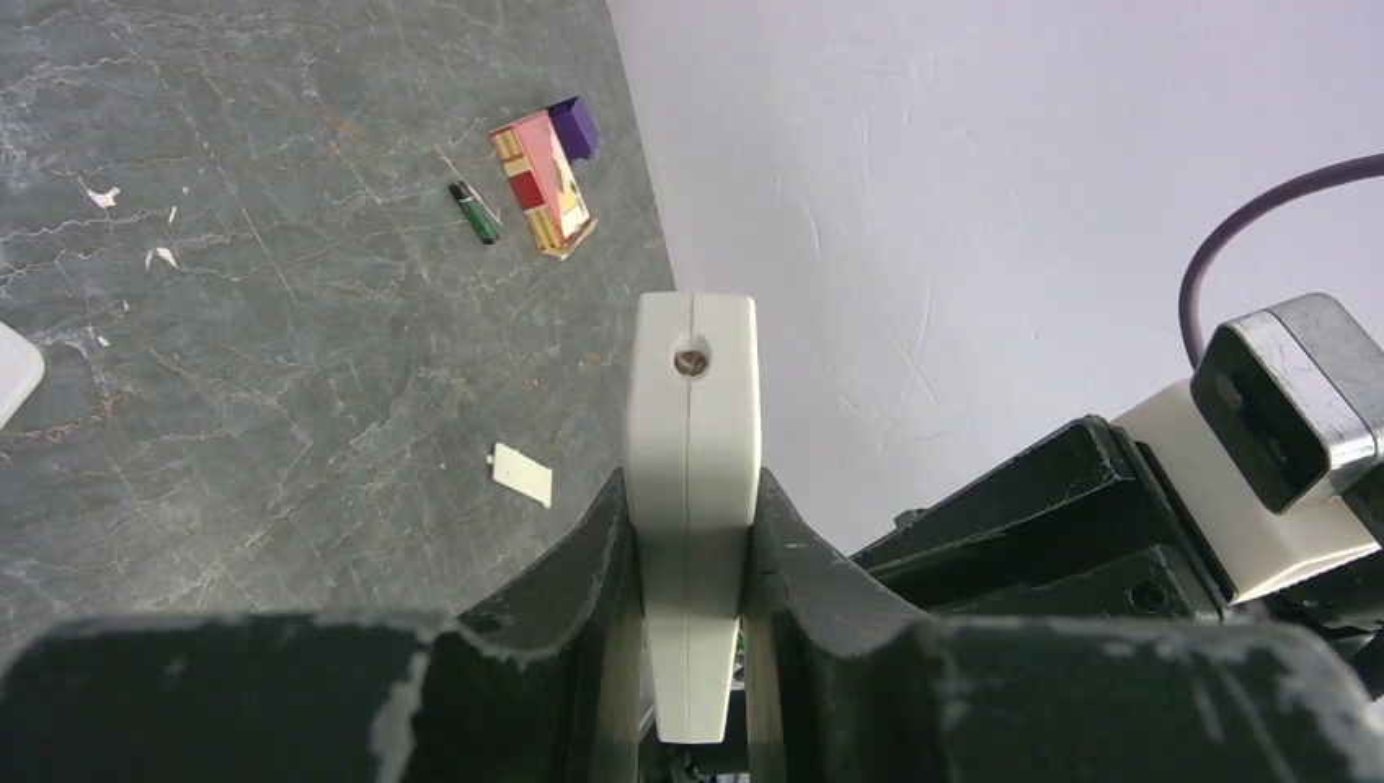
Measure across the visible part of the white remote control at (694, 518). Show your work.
Physical span ≈ 1.8 cm
Edges: (630, 518), (753, 518)
Span in the image = 753 - 630 = 123 px
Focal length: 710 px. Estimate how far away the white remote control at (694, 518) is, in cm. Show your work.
Distance from the camera = focal length × physical span / span in the image = 710 × 1.8 / 123 = 10.4 cm
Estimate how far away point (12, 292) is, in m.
0.21
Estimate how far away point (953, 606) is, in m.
0.21
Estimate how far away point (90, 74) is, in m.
0.25
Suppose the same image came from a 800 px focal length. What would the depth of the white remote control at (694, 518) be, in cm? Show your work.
Distance from the camera = focal length × physical span / span in the image = 800 × 1.8 / 123 = 11.7 cm
